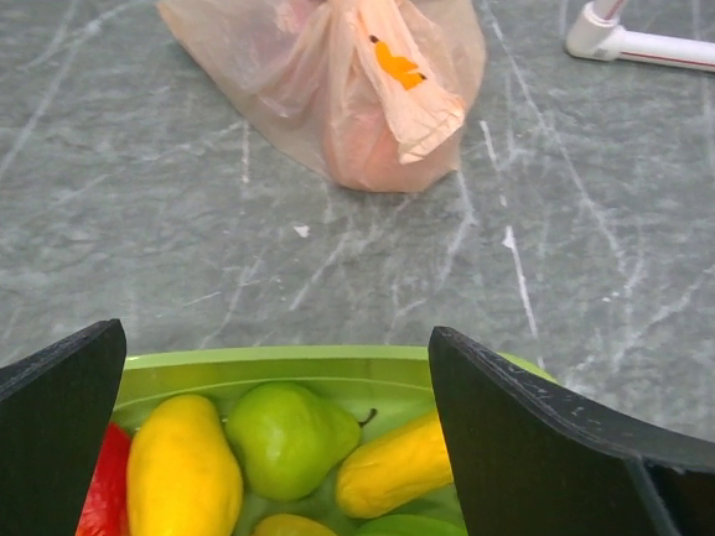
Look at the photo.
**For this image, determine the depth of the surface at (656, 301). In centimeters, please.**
It's roughly 47.5 cm from the lens.

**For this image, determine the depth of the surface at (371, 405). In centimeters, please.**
It's roughly 39.2 cm from the lens.

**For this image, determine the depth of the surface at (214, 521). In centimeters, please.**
It's roughly 27.5 cm from the lens.

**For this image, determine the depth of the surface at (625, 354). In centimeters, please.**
It's roughly 45.1 cm from the lens.

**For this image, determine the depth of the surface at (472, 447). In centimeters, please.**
It's roughly 11.7 cm from the lens.

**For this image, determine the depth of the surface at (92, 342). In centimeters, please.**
It's roughly 12.0 cm from the lens.

